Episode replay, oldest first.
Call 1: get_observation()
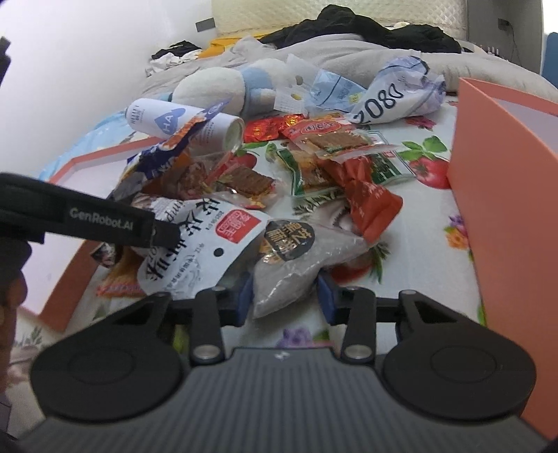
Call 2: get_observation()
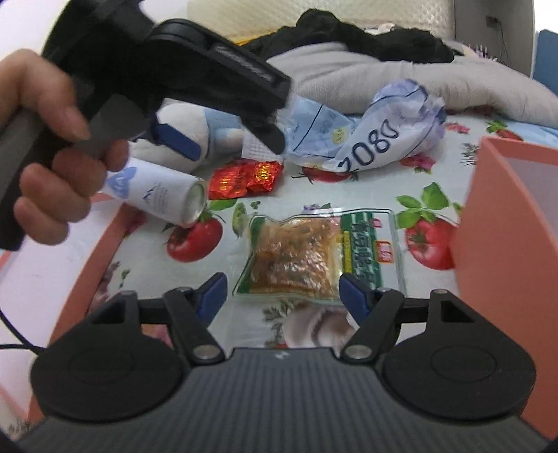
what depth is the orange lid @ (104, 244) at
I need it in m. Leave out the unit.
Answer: 0.259
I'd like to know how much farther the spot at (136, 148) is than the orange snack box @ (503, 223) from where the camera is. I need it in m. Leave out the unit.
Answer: 0.181
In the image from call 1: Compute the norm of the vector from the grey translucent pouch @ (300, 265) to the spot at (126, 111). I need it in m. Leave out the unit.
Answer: 0.401
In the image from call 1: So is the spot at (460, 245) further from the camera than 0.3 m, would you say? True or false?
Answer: false
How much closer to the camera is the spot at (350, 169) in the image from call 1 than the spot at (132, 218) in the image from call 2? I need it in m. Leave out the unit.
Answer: 0.098
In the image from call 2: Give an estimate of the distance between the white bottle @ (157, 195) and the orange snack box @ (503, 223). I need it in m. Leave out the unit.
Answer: 0.305
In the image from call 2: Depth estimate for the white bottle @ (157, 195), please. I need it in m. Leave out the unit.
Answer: 0.256
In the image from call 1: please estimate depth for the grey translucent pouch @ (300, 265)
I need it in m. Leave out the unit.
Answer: 0.138
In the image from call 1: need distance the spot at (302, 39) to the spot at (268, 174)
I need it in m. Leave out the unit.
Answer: 0.649
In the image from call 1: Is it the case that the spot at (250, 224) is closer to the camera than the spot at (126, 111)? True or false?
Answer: true
